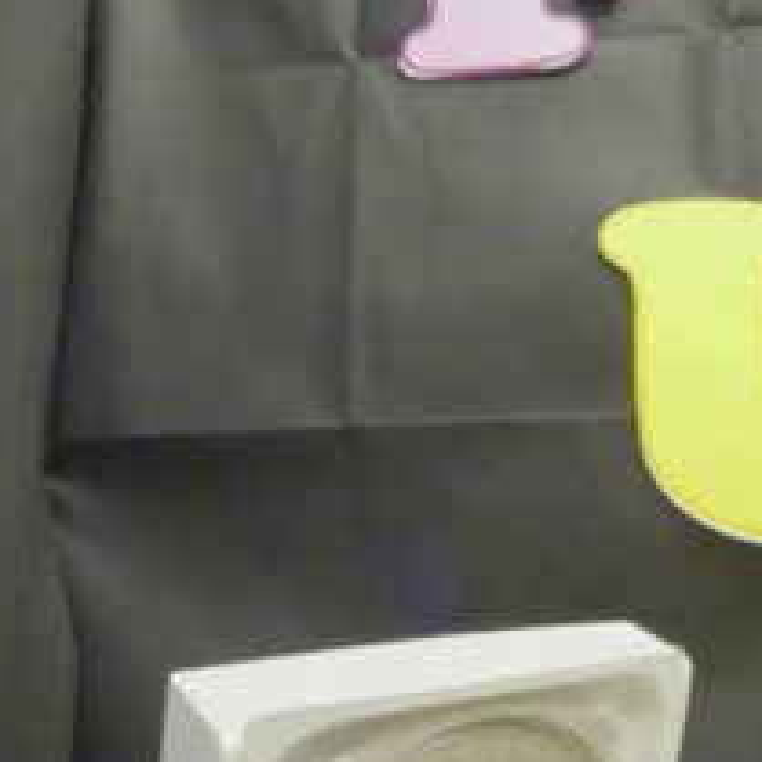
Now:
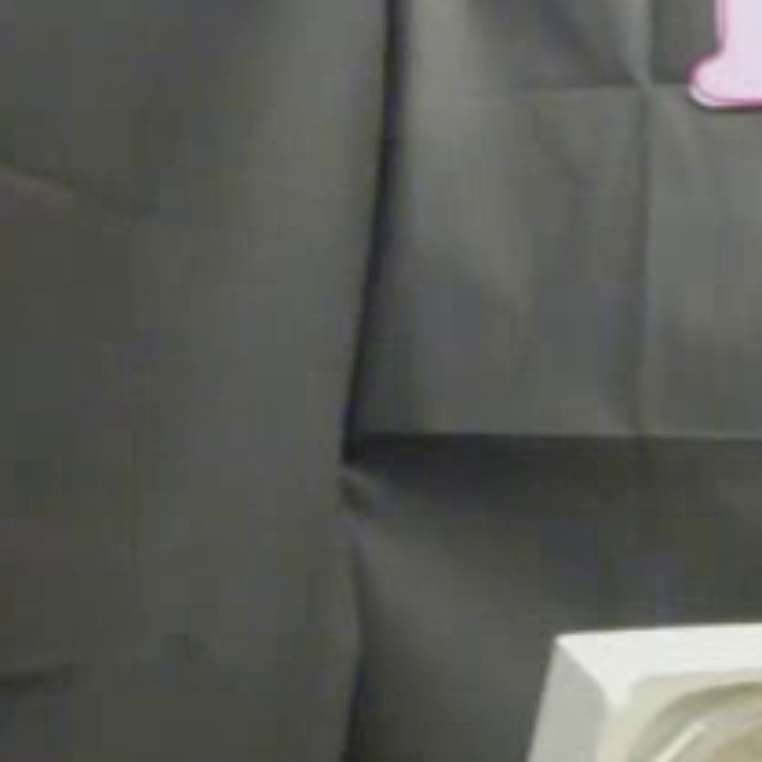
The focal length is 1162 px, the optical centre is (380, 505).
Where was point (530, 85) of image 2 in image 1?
[233, 67]
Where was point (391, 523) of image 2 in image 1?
[99, 532]
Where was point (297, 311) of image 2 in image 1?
out of view
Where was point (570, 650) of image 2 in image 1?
[189, 691]
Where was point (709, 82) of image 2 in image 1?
[417, 53]
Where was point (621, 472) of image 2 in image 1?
[331, 465]
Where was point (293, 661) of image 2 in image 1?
[10, 682]
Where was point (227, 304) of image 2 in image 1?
out of view
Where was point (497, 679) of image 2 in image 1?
hidden
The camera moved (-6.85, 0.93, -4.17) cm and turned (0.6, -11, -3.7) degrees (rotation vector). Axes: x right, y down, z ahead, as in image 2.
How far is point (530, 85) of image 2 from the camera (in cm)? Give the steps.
Same point in image 1: (233, 67)
Lens distortion: too large to triangulate
Depth ≈ 120.1 cm
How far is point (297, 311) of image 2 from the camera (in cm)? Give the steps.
Same point in image 1: out of view, so can't triangulate
Depth ≈ 114.1 cm
